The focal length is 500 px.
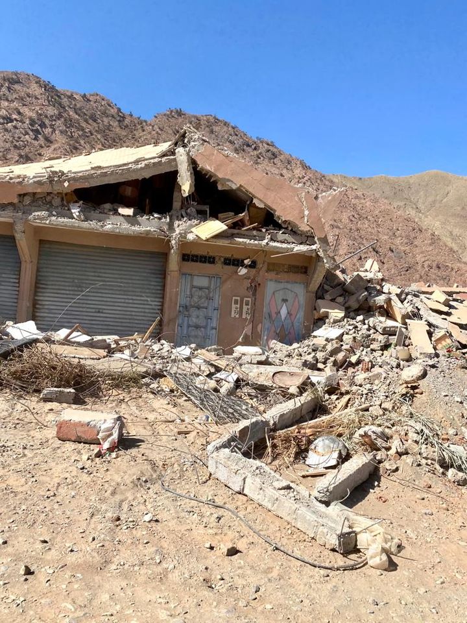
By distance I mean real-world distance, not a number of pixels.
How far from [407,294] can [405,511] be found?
310 inches

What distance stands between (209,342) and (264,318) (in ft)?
4.89

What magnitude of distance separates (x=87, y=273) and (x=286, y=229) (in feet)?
16.2

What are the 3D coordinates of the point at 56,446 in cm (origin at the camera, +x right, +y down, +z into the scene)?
(-197, 150, 549)

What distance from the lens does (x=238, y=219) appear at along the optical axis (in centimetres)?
1165

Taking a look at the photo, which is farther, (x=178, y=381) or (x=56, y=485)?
(x=178, y=381)

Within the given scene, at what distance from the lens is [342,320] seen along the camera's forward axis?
454 inches

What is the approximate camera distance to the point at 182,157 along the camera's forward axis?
37.3 feet

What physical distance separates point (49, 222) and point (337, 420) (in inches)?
306

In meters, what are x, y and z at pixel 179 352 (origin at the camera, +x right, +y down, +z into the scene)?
(-0.96, 0.73, 8.76)

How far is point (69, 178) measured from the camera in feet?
36.1

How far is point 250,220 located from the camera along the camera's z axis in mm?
12047

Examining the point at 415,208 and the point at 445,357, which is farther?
the point at 415,208

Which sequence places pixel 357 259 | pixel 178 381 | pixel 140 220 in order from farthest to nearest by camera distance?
pixel 357 259, pixel 140 220, pixel 178 381

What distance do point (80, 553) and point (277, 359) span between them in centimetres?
621

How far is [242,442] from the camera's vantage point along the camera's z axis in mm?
6035

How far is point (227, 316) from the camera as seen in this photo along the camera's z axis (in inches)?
477

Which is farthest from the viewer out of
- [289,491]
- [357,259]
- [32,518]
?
[357,259]

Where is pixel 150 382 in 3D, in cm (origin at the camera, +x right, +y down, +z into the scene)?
(-128, 110, 766)

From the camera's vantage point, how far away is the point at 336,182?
33.0m

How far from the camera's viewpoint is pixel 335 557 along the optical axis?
4215 mm

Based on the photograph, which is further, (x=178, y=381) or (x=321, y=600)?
(x=178, y=381)

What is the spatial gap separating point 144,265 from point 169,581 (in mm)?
9382
